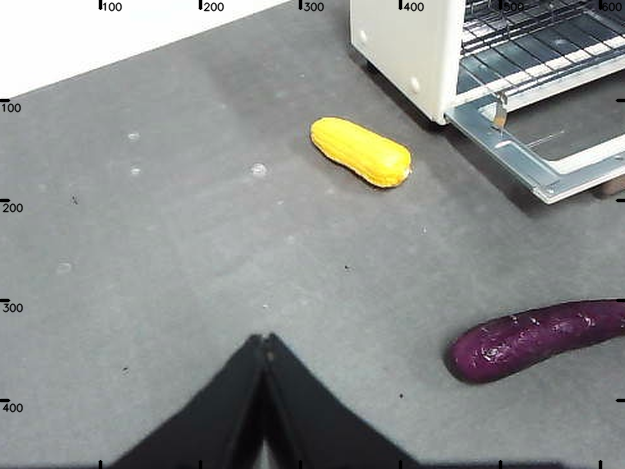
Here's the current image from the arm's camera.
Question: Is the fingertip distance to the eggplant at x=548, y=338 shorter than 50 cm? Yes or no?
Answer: Yes

